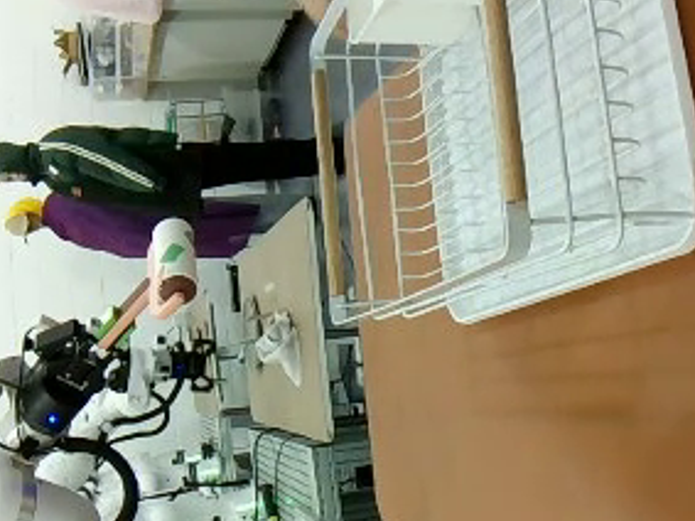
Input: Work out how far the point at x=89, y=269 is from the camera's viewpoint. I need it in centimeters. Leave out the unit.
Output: 351.6
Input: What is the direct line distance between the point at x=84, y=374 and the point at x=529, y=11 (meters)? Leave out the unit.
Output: 0.671
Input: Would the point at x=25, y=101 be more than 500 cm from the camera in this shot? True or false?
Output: false
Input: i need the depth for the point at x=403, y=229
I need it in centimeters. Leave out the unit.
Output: 105.5
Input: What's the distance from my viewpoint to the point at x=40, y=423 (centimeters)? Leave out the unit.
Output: 105.3
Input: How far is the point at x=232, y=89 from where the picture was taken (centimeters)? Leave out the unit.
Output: 398.0
